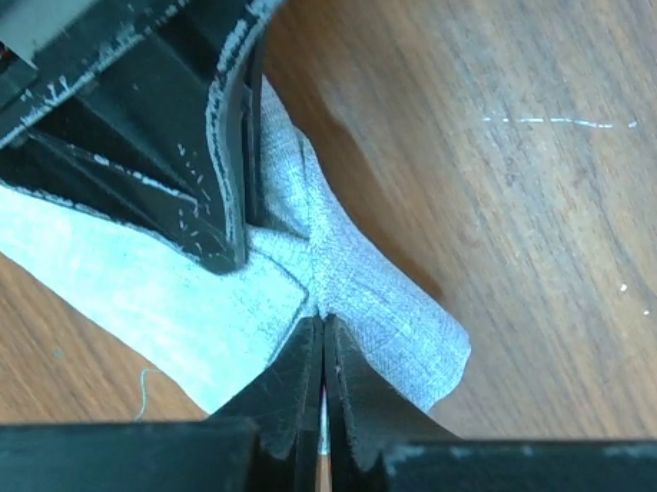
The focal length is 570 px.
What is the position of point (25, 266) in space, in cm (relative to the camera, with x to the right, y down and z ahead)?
(-10.8, 0.7, 19.8)

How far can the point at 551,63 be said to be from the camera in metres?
0.168

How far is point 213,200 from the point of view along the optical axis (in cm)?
15.0

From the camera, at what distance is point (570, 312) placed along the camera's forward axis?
0.188 metres

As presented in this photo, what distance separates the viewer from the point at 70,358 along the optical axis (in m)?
0.218

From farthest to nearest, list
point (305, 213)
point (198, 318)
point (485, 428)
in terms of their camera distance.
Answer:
point (485, 428) → point (198, 318) → point (305, 213)

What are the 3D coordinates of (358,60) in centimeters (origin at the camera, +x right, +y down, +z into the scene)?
(0.9, -5.7, 17.5)

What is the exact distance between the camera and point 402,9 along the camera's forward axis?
17.0 centimetres

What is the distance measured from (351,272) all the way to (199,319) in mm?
57

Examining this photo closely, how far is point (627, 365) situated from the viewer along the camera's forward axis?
7.51 inches

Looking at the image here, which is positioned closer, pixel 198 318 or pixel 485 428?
pixel 198 318

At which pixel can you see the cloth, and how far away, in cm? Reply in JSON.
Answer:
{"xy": [398, 311], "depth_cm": 15.5}

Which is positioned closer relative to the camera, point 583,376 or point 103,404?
point 583,376

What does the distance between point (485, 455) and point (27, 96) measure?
107 millimetres

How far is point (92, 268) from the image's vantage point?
0.186 metres

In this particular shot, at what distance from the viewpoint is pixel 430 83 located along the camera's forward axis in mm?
174

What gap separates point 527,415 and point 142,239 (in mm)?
147

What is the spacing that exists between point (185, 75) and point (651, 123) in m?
0.137
